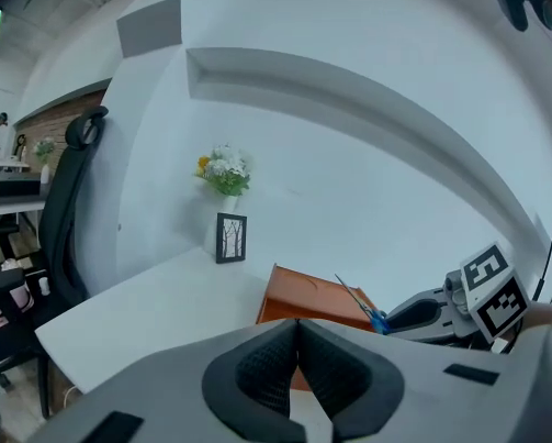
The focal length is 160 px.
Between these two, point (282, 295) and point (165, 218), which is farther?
point (165, 218)

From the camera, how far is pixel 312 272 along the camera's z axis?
2.315 ft

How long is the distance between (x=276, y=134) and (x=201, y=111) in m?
0.407

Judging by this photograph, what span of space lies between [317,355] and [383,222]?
2.536 feet

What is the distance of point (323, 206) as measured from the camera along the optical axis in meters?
0.697

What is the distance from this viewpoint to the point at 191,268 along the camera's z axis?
471 mm

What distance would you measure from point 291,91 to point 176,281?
2.914ft

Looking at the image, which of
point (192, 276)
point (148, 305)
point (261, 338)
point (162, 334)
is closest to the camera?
point (261, 338)

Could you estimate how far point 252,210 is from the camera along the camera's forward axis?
72.1 cm

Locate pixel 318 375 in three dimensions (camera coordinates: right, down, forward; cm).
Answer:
(2.3, 8.9, 7.0)

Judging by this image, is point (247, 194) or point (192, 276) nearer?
point (192, 276)

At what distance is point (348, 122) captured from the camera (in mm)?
678

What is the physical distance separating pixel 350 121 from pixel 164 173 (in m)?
0.924

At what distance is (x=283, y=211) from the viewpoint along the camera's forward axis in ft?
2.330

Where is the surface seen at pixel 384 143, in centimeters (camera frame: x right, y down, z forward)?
(50.6, -39.0, 66.7)

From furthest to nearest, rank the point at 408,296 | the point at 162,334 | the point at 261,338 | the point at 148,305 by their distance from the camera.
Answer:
the point at 408,296, the point at 148,305, the point at 162,334, the point at 261,338

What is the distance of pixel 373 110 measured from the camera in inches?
25.79

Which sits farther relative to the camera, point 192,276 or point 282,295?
point 192,276

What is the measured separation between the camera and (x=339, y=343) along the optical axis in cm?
6.4

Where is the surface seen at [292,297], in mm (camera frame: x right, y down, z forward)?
(33, 163, 331)

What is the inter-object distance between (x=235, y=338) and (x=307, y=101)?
891 millimetres

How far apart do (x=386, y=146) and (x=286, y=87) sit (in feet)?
1.819

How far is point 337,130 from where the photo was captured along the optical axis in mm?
684
